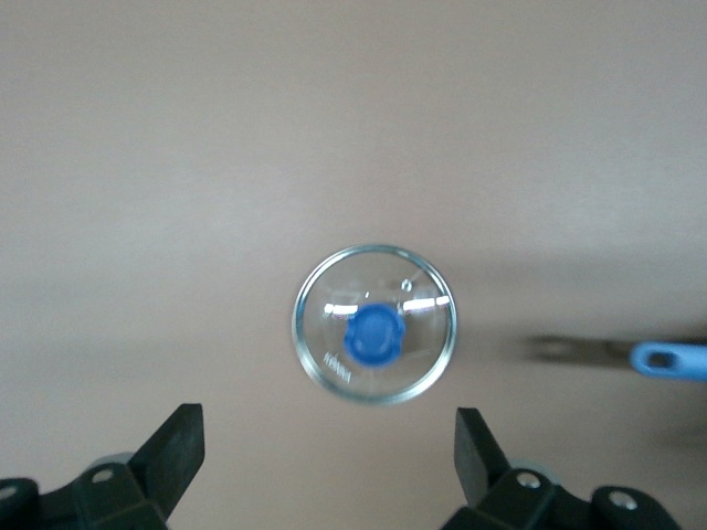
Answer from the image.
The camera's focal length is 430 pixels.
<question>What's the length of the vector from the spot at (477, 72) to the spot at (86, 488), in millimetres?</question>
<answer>468 mm</answer>
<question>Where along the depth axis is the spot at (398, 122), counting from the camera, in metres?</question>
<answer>0.45 m</answer>
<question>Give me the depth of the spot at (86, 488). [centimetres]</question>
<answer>10 cm</answer>
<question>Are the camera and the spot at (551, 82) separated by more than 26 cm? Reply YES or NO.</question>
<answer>YES</answer>
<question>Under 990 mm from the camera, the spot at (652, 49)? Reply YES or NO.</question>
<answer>YES</answer>
